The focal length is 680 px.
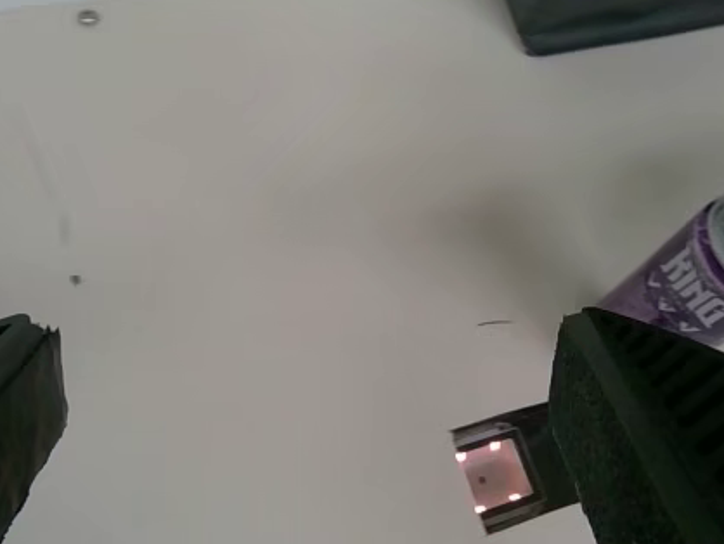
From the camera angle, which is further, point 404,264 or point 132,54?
point 132,54

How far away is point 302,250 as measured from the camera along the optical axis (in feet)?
1.408

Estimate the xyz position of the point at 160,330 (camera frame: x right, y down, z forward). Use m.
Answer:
(-0.119, 0.034, 0.396)

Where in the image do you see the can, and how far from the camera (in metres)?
[721, 271], 0.291 metres

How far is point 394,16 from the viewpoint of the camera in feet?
1.698

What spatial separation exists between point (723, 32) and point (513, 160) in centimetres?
24.1

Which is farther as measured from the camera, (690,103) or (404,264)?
(690,103)

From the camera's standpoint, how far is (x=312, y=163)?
45.6 centimetres

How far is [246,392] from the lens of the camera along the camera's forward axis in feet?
1.273

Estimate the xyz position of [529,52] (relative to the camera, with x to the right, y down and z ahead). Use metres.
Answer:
(0.129, -0.169, 0.521)

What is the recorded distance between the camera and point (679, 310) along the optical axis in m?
0.320

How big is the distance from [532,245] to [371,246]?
10.9 centimetres

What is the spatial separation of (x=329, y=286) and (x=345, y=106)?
139 millimetres

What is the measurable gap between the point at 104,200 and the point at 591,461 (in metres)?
0.387

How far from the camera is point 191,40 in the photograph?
0.482m

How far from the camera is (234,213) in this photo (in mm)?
433

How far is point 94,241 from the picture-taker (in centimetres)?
41.3

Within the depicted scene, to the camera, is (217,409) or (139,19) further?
(139,19)
